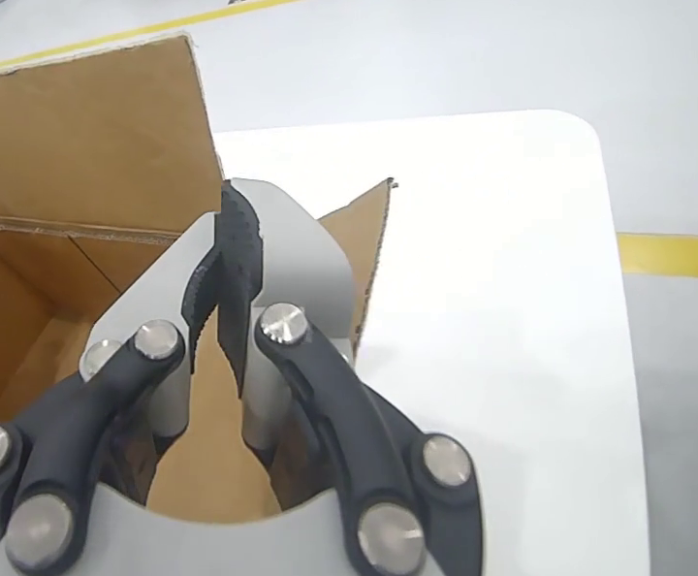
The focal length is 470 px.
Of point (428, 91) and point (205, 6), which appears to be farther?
point (205, 6)

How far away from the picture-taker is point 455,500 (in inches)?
2.93

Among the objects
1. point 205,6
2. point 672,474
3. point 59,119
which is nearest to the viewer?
point 59,119

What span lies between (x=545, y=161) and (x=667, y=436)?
66.4 cm

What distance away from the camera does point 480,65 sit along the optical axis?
155.4cm

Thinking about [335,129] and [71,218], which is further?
[335,129]

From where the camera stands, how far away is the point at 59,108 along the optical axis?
232 mm

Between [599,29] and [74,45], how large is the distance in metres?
2.762

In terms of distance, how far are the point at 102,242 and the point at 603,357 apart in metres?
0.359

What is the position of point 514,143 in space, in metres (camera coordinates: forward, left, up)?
(0.485, -0.159, 0.142)

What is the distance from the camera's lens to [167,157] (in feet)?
0.777

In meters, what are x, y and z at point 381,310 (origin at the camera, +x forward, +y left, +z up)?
(0.415, -0.023, -0.019)

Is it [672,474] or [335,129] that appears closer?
[335,129]

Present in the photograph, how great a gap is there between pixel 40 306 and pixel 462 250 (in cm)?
43.0

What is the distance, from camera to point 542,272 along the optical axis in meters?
0.409

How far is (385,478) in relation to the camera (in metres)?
0.071

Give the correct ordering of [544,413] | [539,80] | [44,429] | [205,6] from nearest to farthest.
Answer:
[44,429]
[544,413]
[539,80]
[205,6]

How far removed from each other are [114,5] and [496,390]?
3470mm

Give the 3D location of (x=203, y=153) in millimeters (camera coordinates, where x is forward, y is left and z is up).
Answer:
(230, 77, 70)

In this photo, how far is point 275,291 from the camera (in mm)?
98

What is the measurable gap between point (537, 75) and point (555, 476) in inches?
56.51

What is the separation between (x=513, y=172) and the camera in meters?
0.466

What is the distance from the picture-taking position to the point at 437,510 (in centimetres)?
7.3
